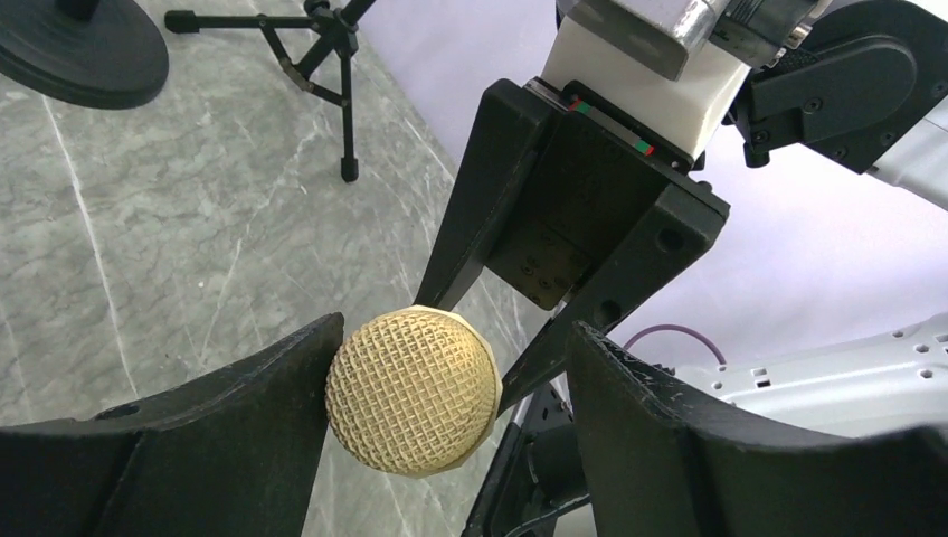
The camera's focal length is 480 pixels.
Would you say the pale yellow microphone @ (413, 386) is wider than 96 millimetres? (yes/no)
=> No.
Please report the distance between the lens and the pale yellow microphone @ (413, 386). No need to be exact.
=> The distance from the camera to the pale yellow microphone @ (413, 386) is 0.12 metres.
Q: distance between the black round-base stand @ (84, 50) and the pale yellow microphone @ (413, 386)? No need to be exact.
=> The segment joining the black round-base stand @ (84, 50) and the pale yellow microphone @ (413, 386) has a length of 0.32 metres.
